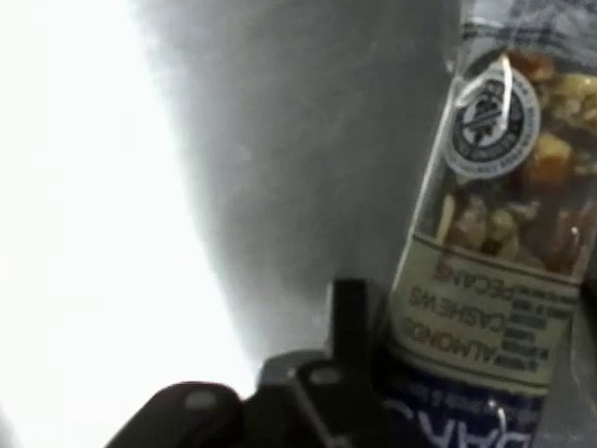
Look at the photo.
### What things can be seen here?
A wrapped nut bar, black gripper parts, a grey surface

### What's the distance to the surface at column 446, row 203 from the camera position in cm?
About 14.7 cm.

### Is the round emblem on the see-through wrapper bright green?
No, the round emblem is black and white.

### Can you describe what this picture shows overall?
A nut bar in a partly clear wrapper lies at the right on a smooth grey surface, with its printed text upside down. Black gripper parts poke in from the bottom edge, and the left side is washed out by a very bright white area.

